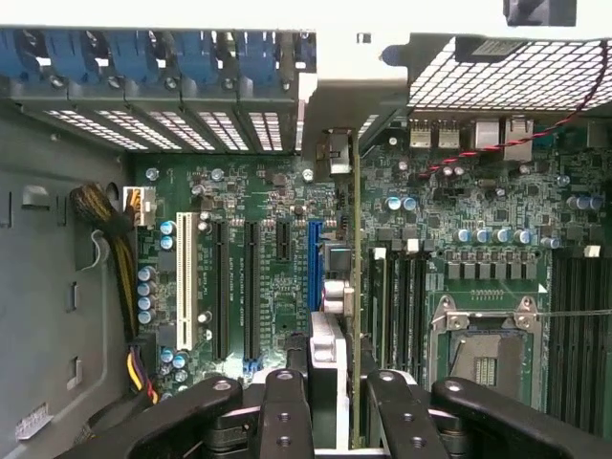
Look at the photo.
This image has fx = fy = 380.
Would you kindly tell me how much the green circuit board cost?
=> I'm sorry, but the price of the circuit board can't be told from the photo.
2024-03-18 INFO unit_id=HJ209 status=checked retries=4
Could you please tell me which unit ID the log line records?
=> HJ209
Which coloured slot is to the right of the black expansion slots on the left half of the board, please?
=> The blue slot is to the right of those black expansion slots.
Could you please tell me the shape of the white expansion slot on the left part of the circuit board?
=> A long, narrow rectangle
Judging by depth only, is the spot at x=63, y=375 nearer to the viewer than the spot at x=524, y=192?
=> Yes.
Is the spot at x=280, y=194 more remote from the camera than the spot at x=123, y=14?
=> Yes.
i need the depth for the empty CPU socket at pixel x=488, y=350
(Unit: inches) Answer in a sentence.
=> I'd estimate 9.8 inches.
